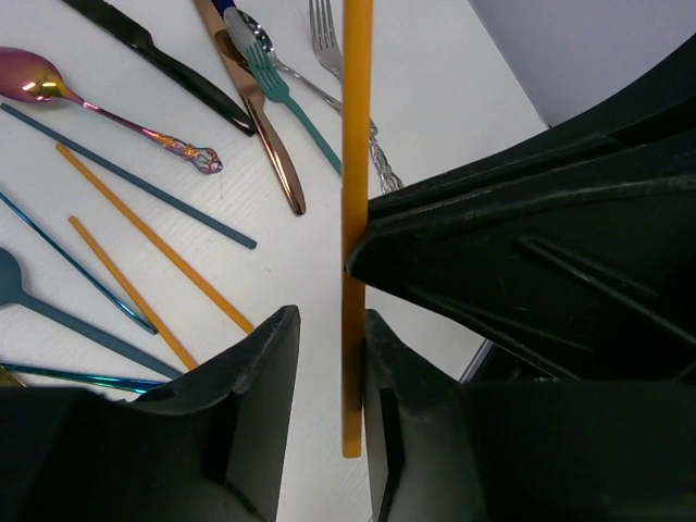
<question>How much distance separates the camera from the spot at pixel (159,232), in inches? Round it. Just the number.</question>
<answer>12</answer>
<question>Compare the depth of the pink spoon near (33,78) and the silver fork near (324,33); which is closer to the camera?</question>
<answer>pink spoon</answer>
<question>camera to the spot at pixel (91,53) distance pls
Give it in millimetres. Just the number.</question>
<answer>296</answer>
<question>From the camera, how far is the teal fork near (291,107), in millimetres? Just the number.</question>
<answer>363</answer>
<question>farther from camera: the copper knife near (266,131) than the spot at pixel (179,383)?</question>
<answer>Yes.</answer>
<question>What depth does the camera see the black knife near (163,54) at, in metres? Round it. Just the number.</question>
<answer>0.31</answer>
